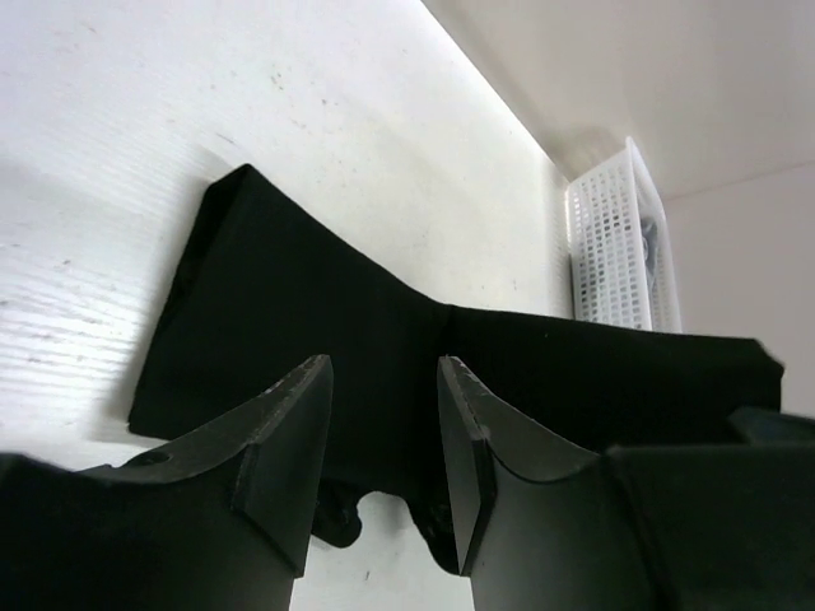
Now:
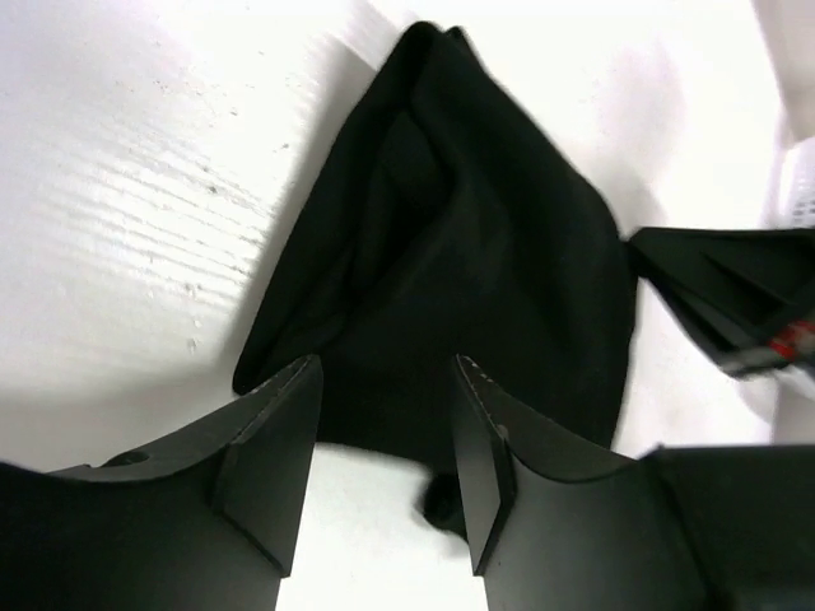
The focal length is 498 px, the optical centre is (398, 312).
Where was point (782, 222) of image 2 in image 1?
[570, 246]
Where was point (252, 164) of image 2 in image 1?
[42, 277]
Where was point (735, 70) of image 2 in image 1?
[493, 139]
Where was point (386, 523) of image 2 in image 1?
hidden
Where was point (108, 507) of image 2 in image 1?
on the gripper
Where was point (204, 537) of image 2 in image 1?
on the gripper
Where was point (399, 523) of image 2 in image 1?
hidden
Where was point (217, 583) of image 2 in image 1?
on the gripper
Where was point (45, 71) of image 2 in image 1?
out of view
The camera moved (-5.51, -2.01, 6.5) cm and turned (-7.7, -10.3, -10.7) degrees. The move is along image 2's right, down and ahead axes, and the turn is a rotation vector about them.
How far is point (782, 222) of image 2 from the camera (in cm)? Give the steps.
Match in image 1: (570, 246)
Lens distortion: small
Corrected for the turn = (570, 246) rotated by (7.7, 10.3, 10.7) degrees = (701, 214)
Disparity in x = 701 - 782 = -81 px
Pixels from centre = 701 - 398 = 303 px
Depth = (focal length * move right - pixels from centre * move ahead) / disparity = (498 * (-5.51) - 303 * 6.5) / (-81) = (-2743.98 - 1969.5) / (-81) = -4713.48 / (-81) = 58.2 cm
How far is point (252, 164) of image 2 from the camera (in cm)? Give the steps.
Match in image 1: (42, 277)
Lens distortion: small
Corrected for the turn = (42, 277) rotated by (7.7, 10.3, 10.7) degrees = (173, 163)
Disparity in x = 173 - 252 = -79 px
Pixels from centre = 173 - 398 = -225 px
Depth = (focal length * move right - pixels from centre * move ahead) / disparity = (498 * (-5.51) - (-225) * 6.5) / (-79) = (-2743.98 - (-1462.5)) / (-79) = -1281.48 / (-79) = 16.2 cm
